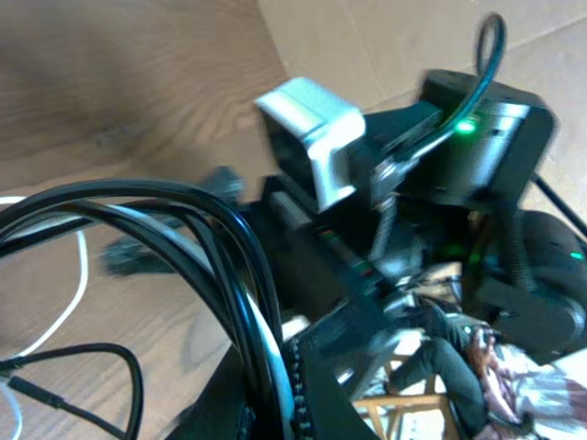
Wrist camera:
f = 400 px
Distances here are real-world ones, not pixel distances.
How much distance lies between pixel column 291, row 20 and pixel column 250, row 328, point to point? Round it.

That's roughly 33 inches.

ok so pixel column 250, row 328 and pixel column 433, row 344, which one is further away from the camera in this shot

I'd go with pixel column 433, row 344.

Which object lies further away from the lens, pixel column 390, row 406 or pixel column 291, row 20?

Pixel column 390, row 406 is more distant.

